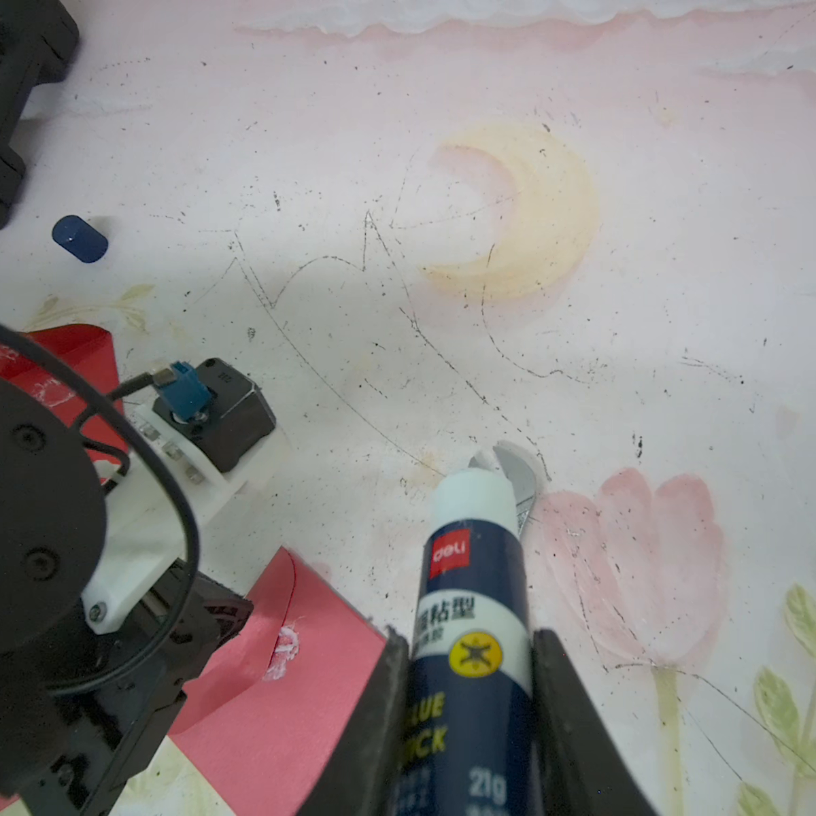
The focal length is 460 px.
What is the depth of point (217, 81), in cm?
42.0
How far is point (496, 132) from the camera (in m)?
0.367
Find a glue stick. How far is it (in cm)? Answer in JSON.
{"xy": [468, 726], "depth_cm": 7.0}
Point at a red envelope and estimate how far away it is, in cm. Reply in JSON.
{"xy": [260, 723], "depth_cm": 25.5}
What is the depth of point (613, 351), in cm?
30.1
